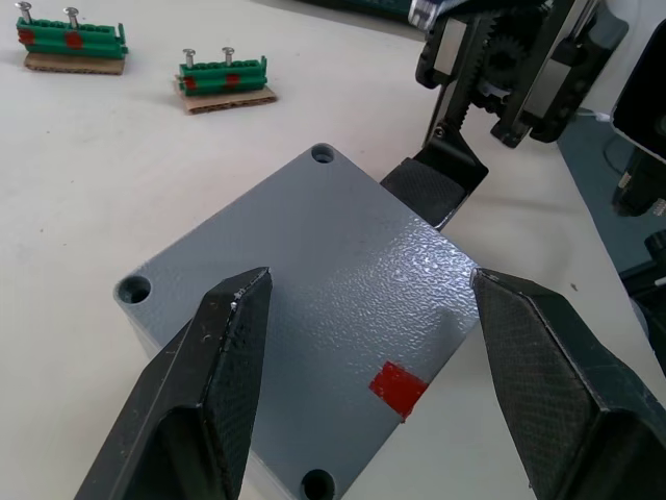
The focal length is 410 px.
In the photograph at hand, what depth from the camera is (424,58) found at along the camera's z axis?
162 millimetres

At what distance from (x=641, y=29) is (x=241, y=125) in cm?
17.6

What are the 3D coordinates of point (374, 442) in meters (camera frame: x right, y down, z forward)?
(0.008, 0.040, 0.085)

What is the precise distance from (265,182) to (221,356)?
0.210 feet

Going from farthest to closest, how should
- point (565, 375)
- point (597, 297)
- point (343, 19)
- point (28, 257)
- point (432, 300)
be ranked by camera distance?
point (343, 19)
point (597, 297)
point (28, 257)
point (432, 300)
point (565, 375)

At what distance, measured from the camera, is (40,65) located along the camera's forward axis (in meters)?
0.20

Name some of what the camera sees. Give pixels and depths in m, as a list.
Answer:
- lid (313,282): 0.105 m

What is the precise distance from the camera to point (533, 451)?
7.0 centimetres

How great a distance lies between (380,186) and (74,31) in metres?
0.19

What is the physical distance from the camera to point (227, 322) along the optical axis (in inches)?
2.77

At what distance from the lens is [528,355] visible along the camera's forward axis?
72mm

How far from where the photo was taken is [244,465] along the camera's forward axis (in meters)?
0.07

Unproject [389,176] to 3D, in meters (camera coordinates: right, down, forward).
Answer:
(0.021, -0.027, 0.155)

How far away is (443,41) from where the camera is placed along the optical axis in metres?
0.15

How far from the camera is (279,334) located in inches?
3.81

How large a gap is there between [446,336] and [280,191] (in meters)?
0.06

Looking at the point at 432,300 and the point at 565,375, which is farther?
the point at 432,300

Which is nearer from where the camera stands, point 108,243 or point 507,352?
point 507,352
